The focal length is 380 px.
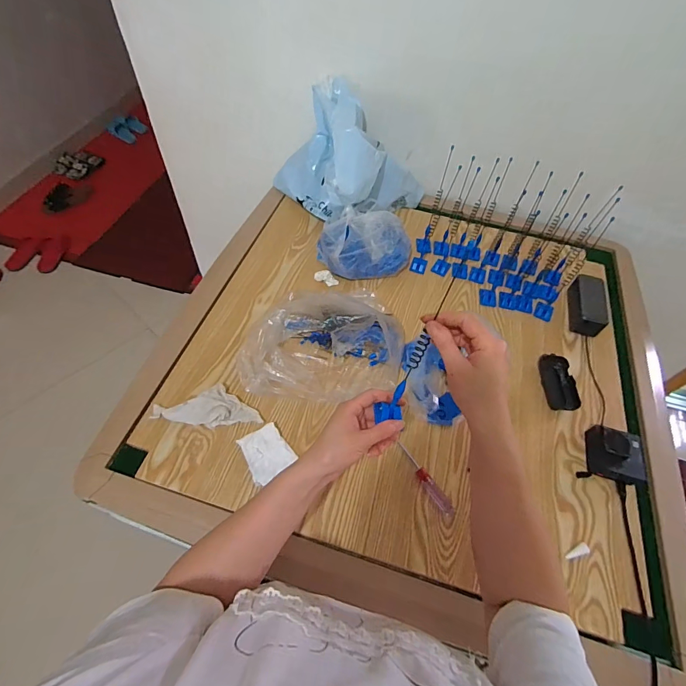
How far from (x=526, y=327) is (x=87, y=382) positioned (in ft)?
6.034

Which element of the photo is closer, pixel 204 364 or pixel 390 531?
pixel 390 531

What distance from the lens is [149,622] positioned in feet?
0.996

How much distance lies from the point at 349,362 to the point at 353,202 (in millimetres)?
344

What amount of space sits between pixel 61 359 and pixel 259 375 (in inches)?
61.85

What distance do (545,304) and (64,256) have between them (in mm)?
2193

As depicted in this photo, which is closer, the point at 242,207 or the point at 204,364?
the point at 204,364

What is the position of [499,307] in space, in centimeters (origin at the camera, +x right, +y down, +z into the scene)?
(33.7, -7.6, 82.2)

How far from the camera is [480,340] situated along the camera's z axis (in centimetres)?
36.3

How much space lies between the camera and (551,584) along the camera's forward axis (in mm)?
368

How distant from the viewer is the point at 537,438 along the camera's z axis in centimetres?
66.0

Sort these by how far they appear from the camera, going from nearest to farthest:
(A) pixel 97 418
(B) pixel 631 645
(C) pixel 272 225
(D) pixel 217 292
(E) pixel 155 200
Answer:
1. (B) pixel 631 645
2. (D) pixel 217 292
3. (C) pixel 272 225
4. (A) pixel 97 418
5. (E) pixel 155 200

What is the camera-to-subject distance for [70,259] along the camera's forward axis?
1.958m

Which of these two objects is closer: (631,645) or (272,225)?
(631,645)

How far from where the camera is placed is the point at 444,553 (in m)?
0.550

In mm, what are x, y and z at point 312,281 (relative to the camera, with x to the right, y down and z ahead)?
(-65, -134, 828)

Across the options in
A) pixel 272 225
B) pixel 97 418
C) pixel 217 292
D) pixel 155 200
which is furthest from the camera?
pixel 155 200

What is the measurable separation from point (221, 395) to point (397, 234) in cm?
49.1

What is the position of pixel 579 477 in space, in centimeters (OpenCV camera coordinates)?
(39.0, 22.1, 62.8)

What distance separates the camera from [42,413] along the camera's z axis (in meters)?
1.622

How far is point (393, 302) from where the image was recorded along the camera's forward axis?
80.5 cm

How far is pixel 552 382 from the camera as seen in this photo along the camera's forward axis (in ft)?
2.345

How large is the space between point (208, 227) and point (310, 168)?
0.605 metres
